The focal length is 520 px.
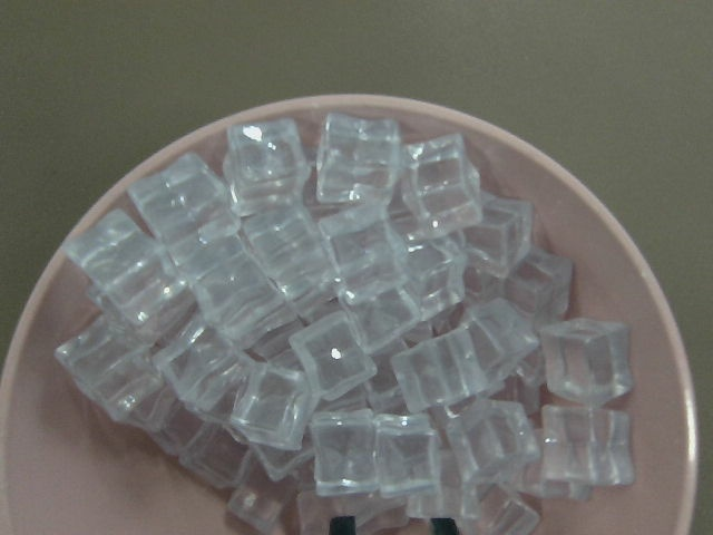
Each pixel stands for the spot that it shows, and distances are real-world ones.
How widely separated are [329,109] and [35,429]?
5.59 inches

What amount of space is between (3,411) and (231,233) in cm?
9.0

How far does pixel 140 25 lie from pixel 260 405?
195mm

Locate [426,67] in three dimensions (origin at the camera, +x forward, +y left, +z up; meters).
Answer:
(0.253, -0.034, 0.099)

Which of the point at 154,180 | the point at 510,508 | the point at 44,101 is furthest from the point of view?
the point at 44,101

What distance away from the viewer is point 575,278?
0.187m

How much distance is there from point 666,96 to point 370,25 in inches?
5.93

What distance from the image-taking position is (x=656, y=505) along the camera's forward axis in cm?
16.4

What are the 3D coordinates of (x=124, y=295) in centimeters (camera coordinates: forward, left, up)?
(16.6, 7.5, -0.8)

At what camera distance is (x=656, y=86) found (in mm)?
256

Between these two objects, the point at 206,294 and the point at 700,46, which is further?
the point at 700,46

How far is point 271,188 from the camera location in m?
0.172

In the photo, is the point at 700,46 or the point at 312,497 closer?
the point at 312,497

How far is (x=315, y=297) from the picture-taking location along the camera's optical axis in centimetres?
18.0

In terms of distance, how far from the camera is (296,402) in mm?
182

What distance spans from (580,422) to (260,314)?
0.392 feet

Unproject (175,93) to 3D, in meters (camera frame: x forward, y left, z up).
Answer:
(0.250, 0.088, 0.086)

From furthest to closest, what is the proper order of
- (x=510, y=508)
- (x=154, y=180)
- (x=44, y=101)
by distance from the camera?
1. (x=44, y=101)
2. (x=510, y=508)
3. (x=154, y=180)

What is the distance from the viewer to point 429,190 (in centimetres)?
17.8

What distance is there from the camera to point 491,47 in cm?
25.5

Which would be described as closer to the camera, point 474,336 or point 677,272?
point 474,336

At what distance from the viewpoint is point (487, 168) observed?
18.3 centimetres

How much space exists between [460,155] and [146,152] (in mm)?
155
